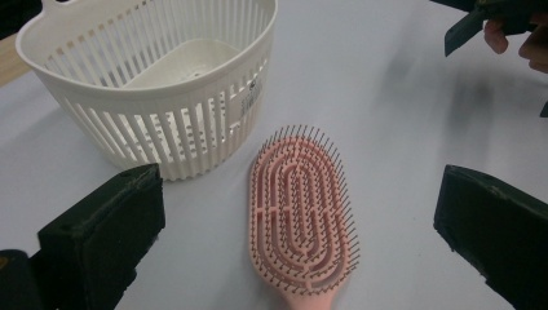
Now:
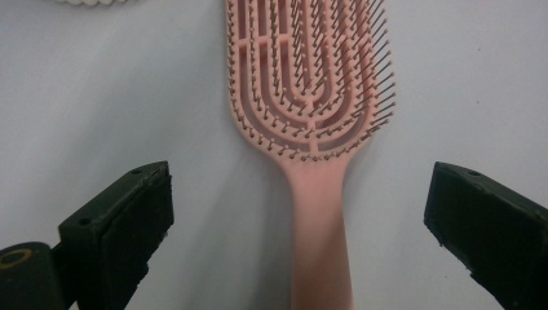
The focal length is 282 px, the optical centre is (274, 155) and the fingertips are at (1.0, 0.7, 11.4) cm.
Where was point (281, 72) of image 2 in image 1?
[285, 231]
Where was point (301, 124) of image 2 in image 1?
[299, 268]
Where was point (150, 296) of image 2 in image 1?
out of view
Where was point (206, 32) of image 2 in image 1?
[235, 202]
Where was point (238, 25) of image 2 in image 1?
[257, 199]
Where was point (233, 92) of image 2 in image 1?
[252, 242]
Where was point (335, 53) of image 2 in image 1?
[320, 220]
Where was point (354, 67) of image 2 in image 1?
[333, 229]
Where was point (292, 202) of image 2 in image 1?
out of view
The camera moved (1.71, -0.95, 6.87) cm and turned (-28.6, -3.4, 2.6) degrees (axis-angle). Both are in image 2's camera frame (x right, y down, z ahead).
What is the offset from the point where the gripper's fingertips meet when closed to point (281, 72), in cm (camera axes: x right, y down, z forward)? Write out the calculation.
Match in image 1: (285, 231)
Lens distortion: small
With the camera's turn undone = (285, 231) rotated by (28.6, 3.4, -2.6) degrees = (302, 86)
Parallax in x = 302 - 281 = 21 px
Pixels from centre = 302 - 274 = 28 px
Depth = (focal length * move right - pixels from centre * move ahead) / parallax = (282 * 1.71 - 28 * 6.87) / 21 = (482.22 - 192.36) / 21 = 289.86 / 21 = 13.8 cm
Right of the camera = (x - centre x) * depth / focal length = (281 - 274) * 13.8 / 282 = 0.3 cm
Down from the camera = (y - centre y) * depth / focal length = (72 - 155) * 13.8 / 282 = -4.1 cm
Offset = (right, down, depth) - fingertips = (0.3, -4.1, 13.8) - (1.0, 0.7, 11.4) = (-0.7, -4.8, 2.4) cm
Between the fingers? no
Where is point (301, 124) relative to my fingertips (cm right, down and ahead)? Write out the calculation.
Match in image 1: (299, 268)
Lens distortion: small
With the camera's turn undone = (299, 268) rotated by (28.6, 3.4, -2.6) degrees = (316, 120)
Parallax in x = 316 - 301 = 15 px
Pixels from centre = 316 - 274 = 42 px
Depth = (focal length * move right - pixels from centre * move ahead) / parallax = (282 * 1.71 - 42 * 6.87) / 15 = (482.22 - 288.54) / 15 = 193.68 / 15 = 12.9 cm
Right of the camera = (x - centre x) * depth / focal length = (301 - 274) * 12.9 / 282 = 1.2 cm
Down from the camera = (y - centre y) * depth / focal length = (124 - 155) * 12.9 / 282 = -1.4 cm
Offset = (right, down, depth) - fingertips = (1.2, -1.4, 12.9) - (1.0, 0.7, 11.4) = (0.2, -2.1, 1.5) cm
Between the fingers? no
